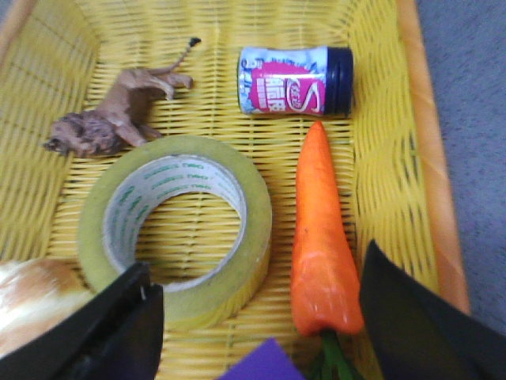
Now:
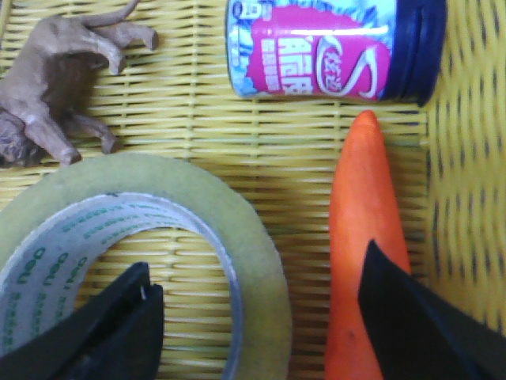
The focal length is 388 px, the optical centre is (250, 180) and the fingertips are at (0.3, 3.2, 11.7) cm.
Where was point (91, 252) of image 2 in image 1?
[151, 203]
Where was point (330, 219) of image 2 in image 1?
[295, 179]
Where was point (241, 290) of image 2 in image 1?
[245, 200]
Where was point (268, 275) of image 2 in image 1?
[260, 193]
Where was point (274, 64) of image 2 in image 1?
[263, 92]
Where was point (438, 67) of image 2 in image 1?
[351, 93]
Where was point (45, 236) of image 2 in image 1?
[136, 178]
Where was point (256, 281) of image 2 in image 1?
[253, 196]
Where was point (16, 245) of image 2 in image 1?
[122, 180]
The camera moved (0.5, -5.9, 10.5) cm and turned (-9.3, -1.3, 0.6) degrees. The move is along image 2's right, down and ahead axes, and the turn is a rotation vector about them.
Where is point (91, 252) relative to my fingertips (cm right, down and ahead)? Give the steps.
Same point in image 1: (151, 203)
Lens distortion: small
Corrected for the turn = (151, 203) rotated by (9.3, 1.3, -0.6) degrees = (160, 141)
Parallax in y = 141 - 252 = -111 px
Pixels from centre = 141 - 180 = -39 px
Depth = (focal length * move down - pixels from centre * move ahead) / parallax = (388 * (-5.9) - (-39) * 10.5) / (-111) = (-2289.2 - (-409.5)) / (-111) = -1879.7 / (-111) = 16.9 cm
Right of the camera = (x - centre x) * depth / focal length = (91 - 250) * 16.9 / 388 = -6.9 cm
Down from the camera = (y - centre y) * depth / focal length = (252 - 180) * 16.9 / 388 = 3.1 cm
From the fingertips = (right, down, depth) - fingertips = (-6.9, 3.1, 16.9) - (0.3, 3.2, 11.7) = (-7.2, -0.1, 5.2) cm
If I closed now, would that point be between the fingertips? no
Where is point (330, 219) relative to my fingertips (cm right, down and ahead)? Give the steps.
Same point in image 1: (295, 179)
Lens distortion: small
Corrected for the turn = (295, 179) rotated by (9.3, 1.3, -0.6) degrees = (304, 115)
Parallax in y = 115 - 219 = -104 px
Pixels from centre = 115 - 180 = -65 px
Depth = (focal length * move down - pixels from centre * move ahead) / parallax = (388 * (-5.9) - (-65) * 10.5) / (-104) = (-2289.2 - (-682.5)) / (-104) = -1606.7 / (-104) = 15.4 cm
Right of the camera = (x - centre x) * depth / focal length = (330 - 250) * 15.4 / 388 = 3.2 cm
Down from the camera = (y - centre y) * depth / focal length = (219 - 180) * 15.4 / 388 = 1.5 cm
From the fingertips = (right, down, depth) - fingertips = (3.2, 1.5, 15.4) - (0.3, 3.2, 11.7) = (2.9, -1.7, 3.7) cm
If I closed now, would that point be between the fingertips? no
